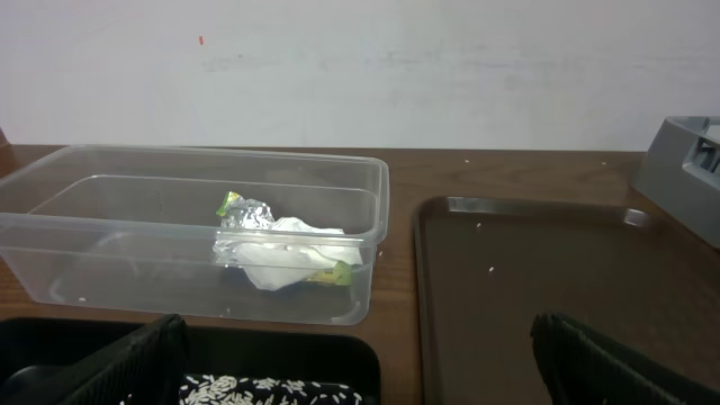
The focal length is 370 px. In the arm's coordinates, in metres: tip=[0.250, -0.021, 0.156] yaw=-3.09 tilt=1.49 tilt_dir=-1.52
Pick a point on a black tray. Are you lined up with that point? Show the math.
Black tray: at (43, 343)
Spot straight below the gripper: below the picture
Gap right in the picture: about -0.222 m
Gap up in the picture: about 0.105 m
Picture right, in the arm's axes = (cos(yaw), sin(yaw)) = (cos(-3.09), sin(-3.09)) = (-0.999, -0.052)
Picture up, in the arm's axes = (-sin(yaw), cos(yaw)) = (0.052, -0.999)
Move = gap right * picture right + gap up * picture up = -0.222 * (-0.999, -0.052) + 0.105 * (0.052, -0.999) = (0.227, -0.093) m
Target = tip + move = (0.250, -0.021) + (0.227, -0.093) = (0.477, -0.114) m
Distance to move = sqrt(0.227^2 + (-0.093)^2) = 0.245 m
Lined up (within 0.02 m)? 0.245 >= 0.02, so no
